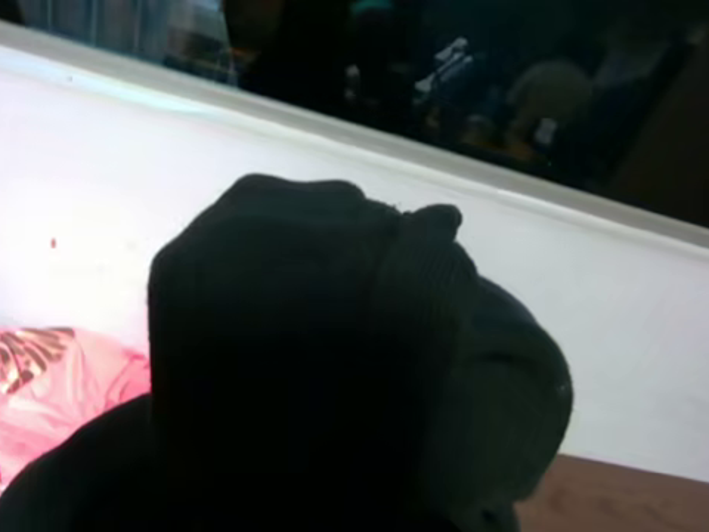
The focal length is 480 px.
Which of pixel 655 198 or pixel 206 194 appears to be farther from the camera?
pixel 655 198

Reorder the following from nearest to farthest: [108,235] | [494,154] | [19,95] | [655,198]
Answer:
[19,95], [108,235], [494,154], [655,198]

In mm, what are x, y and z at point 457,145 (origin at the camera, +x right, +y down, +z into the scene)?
(114, -136, 554)

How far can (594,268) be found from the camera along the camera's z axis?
0.593m

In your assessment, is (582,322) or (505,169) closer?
(505,169)

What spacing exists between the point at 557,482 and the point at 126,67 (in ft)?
2.545

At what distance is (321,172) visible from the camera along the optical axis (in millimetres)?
504

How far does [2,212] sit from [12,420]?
22.3 cm

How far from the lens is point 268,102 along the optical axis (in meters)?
0.485

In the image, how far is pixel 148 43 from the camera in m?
0.478

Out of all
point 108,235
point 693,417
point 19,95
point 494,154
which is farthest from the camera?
point 693,417

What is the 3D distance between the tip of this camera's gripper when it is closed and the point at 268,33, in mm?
481

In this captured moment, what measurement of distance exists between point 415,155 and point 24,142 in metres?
0.406

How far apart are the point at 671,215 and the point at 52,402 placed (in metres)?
0.759

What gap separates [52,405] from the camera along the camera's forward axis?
489 millimetres

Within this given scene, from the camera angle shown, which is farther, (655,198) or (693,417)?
(693,417)

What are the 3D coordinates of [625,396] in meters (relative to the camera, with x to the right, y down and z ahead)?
(0.382, 0.185, 0.712)

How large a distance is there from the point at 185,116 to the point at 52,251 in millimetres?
230

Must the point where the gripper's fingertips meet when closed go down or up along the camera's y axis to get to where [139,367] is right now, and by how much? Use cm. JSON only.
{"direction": "down", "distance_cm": 9.6}

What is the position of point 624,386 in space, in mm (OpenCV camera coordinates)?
(374, 168, 701)

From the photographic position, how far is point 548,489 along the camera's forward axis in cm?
70.1

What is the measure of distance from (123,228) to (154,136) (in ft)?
0.375

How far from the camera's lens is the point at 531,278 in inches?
23.41

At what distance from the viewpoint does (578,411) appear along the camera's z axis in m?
0.721

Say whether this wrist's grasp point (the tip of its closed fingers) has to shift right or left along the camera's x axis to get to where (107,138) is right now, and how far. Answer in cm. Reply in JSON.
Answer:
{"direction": "left", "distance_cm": 24.2}

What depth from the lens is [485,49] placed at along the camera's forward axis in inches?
19.98

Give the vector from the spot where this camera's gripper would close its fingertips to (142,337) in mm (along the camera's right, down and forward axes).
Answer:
(-262, 58, 497)
